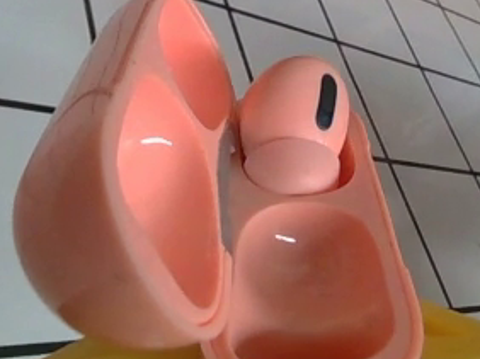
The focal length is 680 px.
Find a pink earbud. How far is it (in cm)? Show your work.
Location: (295, 109)
Edge pixels: (294, 58), (294, 194)
Size in pixels = 194 - 58 = 136 px
Real size ≈ 1.9 cm
Depth = focal length * real size / size in pixels = 680 * 1.9 / 136 = 9.5 cm
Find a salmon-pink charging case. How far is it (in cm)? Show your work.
Location: (307, 319)
Edge pixels: (56, 112), (421, 344)
Size in pixels = sqrt((421 - 56)^2 + (344 - 112)^2) = 432 px
Real size ≈ 4.2 cm
Depth = focal length * real size / size in pixels = 680 * 4.2 / 432 = 6.6 cm
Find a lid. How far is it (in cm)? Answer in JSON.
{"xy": [118, 237], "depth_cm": 5.6}
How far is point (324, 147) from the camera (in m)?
0.09
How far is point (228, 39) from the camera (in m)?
0.40
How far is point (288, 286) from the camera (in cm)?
7.4
